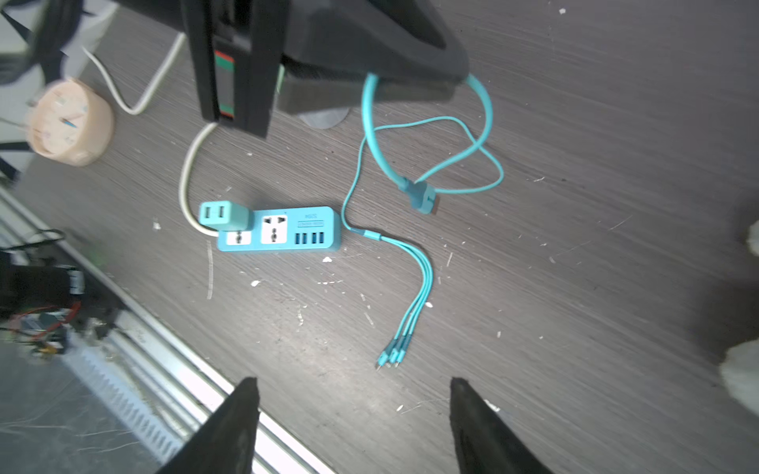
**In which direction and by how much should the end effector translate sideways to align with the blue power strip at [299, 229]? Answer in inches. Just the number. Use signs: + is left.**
3.4

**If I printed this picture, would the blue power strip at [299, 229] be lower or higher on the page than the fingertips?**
higher

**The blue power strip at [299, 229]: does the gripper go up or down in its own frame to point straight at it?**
down

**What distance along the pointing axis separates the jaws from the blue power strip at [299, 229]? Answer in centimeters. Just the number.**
23.7

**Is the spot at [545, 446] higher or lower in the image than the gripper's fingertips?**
lower

